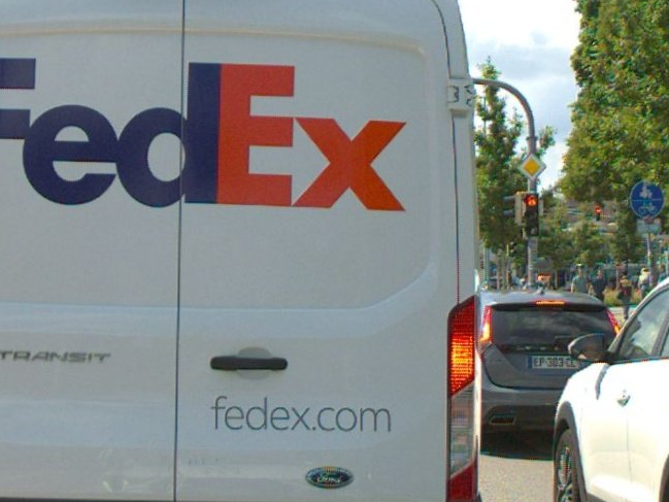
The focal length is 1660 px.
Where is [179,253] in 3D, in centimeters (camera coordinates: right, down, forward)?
(-48, 1, 518)

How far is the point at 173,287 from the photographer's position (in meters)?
5.16

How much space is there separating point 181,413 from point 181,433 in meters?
0.06

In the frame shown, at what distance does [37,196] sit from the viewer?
5.16 metres

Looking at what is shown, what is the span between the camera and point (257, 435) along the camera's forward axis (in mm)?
5103

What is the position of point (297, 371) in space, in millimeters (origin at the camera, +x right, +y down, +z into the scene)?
(-115, 354, 5134)

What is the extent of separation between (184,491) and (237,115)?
1122 mm

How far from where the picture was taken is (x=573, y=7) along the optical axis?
74.2m

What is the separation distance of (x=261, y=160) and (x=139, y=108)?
1.36 feet

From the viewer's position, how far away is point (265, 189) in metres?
5.22

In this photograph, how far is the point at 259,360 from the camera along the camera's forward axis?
16.6 feet

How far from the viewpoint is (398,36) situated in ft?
17.5

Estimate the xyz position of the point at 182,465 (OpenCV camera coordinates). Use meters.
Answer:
(-0.46, 0.63, 5.08)

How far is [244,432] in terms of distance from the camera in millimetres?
5122

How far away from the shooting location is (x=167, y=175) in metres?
5.20
